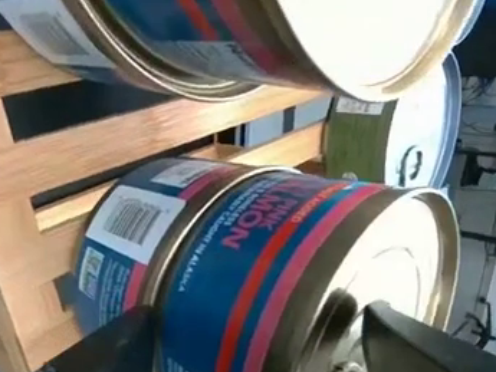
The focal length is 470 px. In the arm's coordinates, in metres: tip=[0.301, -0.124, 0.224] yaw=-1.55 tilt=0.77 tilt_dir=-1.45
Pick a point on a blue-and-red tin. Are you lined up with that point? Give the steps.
Blue-and-red tin: pixel (281, 305)
Where the gripper would land if lowered straight down: (251, 333)
Gap right in the picture ≈ -0.006 m, ignoring height (the point only appears right of the landing spot because of the viewpoint)
Gap up in the picture ≈ 0.012 m
Picture right, in the arm's axes = (cos(yaw), sin(yaw)) = (cos(-1.55), sin(-1.55)) = (0.021, -1.000)
Picture up, in the arm's axes = (-sin(yaw), cos(yaw)) = (1.000, 0.021)
Move = gap right × picture right + gap up × picture up = -0.006 × (0.021, -1.000) + 0.012 × (1.000, 0.021) = (0.012, 0.006) m
Goal = tip + move = (0.301, -0.124) + (0.012, 0.006) = (0.313, -0.118) m
Length of the move = √(0.012² + 0.006²) = 0.013 m
Lined up (within 0.02 m)? 0.013 < 0.02, so yes
